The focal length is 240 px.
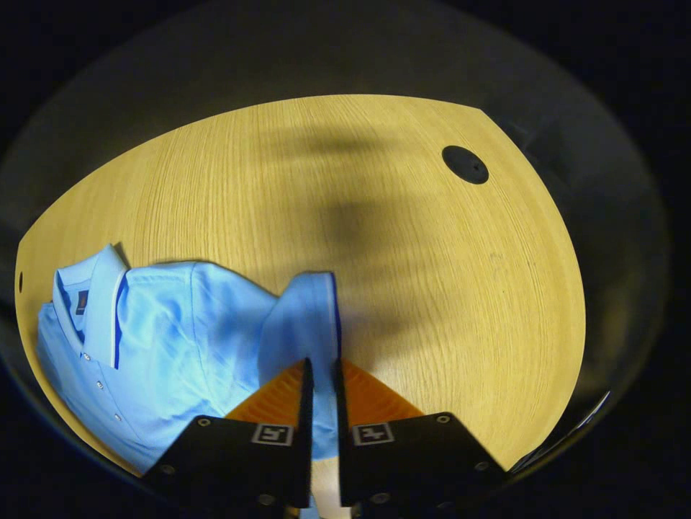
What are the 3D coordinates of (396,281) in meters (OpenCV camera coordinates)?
(0.035, 0.016, 0.151)

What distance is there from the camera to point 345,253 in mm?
154

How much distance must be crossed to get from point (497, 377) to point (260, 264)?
0.698ft

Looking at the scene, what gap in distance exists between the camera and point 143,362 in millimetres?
113

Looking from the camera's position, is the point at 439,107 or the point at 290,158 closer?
the point at 290,158

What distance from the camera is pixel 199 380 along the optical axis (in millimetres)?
118

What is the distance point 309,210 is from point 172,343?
0.153 metres

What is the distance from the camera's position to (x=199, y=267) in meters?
0.136

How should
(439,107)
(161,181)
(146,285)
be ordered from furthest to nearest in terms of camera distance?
(439,107)
(161,181)
(146,285)

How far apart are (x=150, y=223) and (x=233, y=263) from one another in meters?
0.097

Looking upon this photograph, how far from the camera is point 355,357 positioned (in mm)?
136

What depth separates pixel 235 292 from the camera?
0.456 ft

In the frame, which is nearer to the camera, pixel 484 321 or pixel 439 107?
pixel 484 321

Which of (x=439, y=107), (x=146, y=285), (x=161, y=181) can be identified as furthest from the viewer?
(x=439, y=107)

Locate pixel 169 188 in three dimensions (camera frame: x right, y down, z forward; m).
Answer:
(-0.154, -0.074, 0.152)

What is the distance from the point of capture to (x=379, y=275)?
152 mm

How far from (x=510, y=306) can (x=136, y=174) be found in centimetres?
39.1

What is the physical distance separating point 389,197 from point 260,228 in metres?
0.098

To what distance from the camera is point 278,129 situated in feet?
0.588

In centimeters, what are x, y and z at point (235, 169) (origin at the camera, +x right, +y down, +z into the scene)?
(-8.9, -8.7, 16.2)

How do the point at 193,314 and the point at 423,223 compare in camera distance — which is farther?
the point at 423,223

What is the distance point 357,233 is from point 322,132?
0.388 feet

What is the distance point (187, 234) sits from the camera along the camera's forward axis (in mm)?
144
